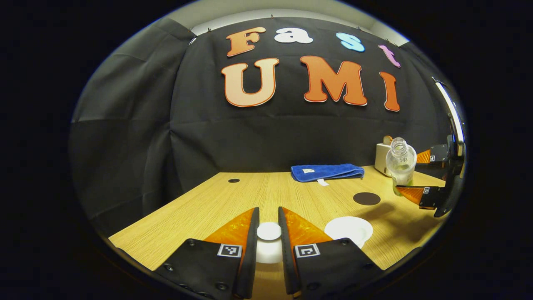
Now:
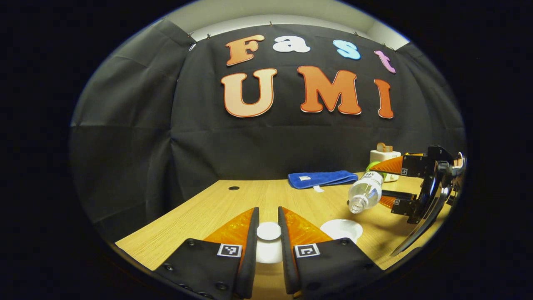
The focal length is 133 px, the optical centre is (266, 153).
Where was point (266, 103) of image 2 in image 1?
[268, 93]
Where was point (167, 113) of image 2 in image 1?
[166, 105]
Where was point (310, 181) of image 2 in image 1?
[314, 174]
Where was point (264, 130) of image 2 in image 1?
[266, 120]
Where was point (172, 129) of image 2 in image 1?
[171, 121]
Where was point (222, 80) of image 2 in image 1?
[223, 70]
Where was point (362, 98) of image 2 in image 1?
[368, 90]
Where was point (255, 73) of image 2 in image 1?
[256, 63]
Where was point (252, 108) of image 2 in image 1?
[254, 97]
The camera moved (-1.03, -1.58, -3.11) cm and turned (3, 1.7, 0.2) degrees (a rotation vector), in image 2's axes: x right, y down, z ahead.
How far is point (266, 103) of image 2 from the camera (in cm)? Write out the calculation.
Same point in image 1: (268, 93)
Lens distortion: too large to triangulate
Estimated depth ≈ 65.8 cm
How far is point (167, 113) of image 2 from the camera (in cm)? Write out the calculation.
Same point in image 1: (166, 105)
Lens distortion: too large to triangulate
Estimated depth ≈ 54.0 cm
